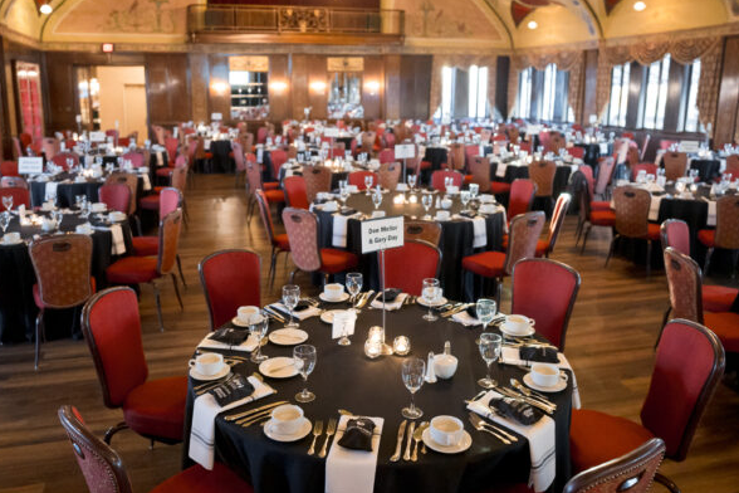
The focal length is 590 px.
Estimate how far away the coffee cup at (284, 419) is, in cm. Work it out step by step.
Opposite edges: (270, 419), (304, 419)
Physical span ≈ 13.1 cm
Apparent span = 304 - 270 = 34 px
Distance = focal length × physical span / apparent span = 590 × 13.1 / 34 = 227.3 cm
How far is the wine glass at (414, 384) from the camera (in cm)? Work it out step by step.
Opposite edges: (412, 356), (412, 420)
Physical span ≈ 24.8 cm
Apparent span = 420 - 356 = 64 px
Distance = focal length × physical span / apparent span = 590 × 24.8 / 64 = 228.6 cm
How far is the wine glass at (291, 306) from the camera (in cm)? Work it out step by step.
Opposite edges: (291, 284), (288, 325)
Physical span ≈ 22.6 cm
Apparent span = √((291 - 288)² + (325 - 284)²) = 41 px
Distance = focal length × physical span / apparent span = 590 × 22.6 / 41 = 325.2 cm
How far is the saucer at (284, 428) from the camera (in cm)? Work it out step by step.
Opposite edges: (262, 431), (312, 428)
Physical span ≈ 18.2 cm
Apparent span = √((312 - 262)² + (431 - 428)²) = 50 px
Distance = focal length × physical span / apparent span = 590 × 18.2 / 50 = 214.8 cm
